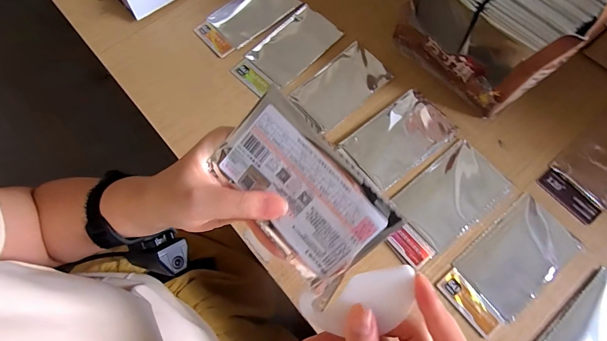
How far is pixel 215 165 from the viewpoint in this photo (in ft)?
0.744

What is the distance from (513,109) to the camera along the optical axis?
40.4cm

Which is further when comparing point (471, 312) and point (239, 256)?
point (239, 256)

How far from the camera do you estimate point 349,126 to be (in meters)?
0.396

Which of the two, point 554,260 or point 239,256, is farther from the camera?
point 239,256

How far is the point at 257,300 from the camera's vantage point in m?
0.553

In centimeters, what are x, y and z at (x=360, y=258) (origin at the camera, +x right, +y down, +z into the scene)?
(3.4, 5.3, 20.0)

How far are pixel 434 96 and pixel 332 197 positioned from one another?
27.5cm

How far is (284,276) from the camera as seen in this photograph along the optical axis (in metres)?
0.345

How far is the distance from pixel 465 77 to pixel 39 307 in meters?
0.443

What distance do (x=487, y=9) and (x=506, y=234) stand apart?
228 millimetres

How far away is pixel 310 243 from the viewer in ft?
0.690

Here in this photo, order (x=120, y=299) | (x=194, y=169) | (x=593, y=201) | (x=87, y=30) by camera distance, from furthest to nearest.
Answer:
(x=87, y=30)
(x=593, y=201)
(x=120, y=299)
(x=194, y=169)

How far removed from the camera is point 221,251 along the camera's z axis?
54.9 centimetres

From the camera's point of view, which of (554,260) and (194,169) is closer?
(194,169)

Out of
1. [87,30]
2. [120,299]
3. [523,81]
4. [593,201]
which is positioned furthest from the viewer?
[87,30]

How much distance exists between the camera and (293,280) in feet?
1.125

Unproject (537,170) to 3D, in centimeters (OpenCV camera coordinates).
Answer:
(26.4, 0.0, 37.5)

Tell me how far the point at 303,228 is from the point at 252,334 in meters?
0.346

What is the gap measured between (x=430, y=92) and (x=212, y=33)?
11.79 inches

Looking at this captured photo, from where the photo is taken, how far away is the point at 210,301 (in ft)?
1.534

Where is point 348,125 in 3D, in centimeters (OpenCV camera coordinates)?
(5.3, -5.4, 39.6)

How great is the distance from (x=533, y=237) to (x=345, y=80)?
0.278m
